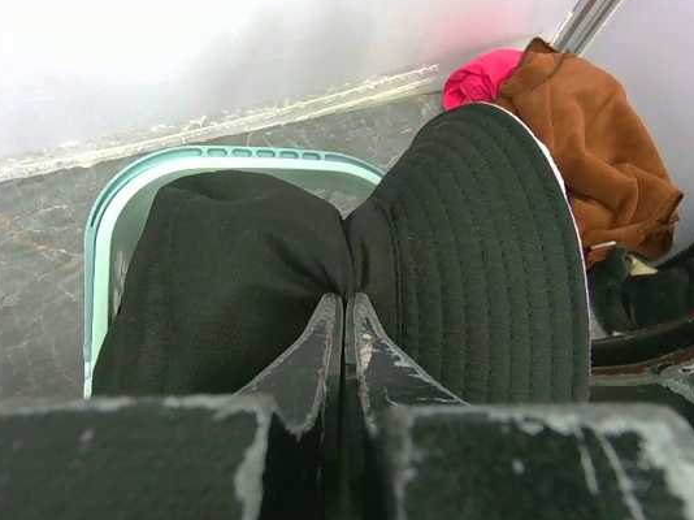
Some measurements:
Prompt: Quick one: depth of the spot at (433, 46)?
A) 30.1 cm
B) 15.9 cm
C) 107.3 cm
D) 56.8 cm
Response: D

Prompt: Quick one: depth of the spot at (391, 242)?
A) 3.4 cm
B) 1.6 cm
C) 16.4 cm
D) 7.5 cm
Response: C

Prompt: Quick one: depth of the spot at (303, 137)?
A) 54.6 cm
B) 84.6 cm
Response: A

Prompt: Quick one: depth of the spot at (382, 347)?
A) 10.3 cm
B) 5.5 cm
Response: A

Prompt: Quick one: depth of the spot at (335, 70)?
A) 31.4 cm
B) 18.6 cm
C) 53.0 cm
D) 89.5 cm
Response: C

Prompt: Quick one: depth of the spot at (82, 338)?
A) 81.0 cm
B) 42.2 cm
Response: B

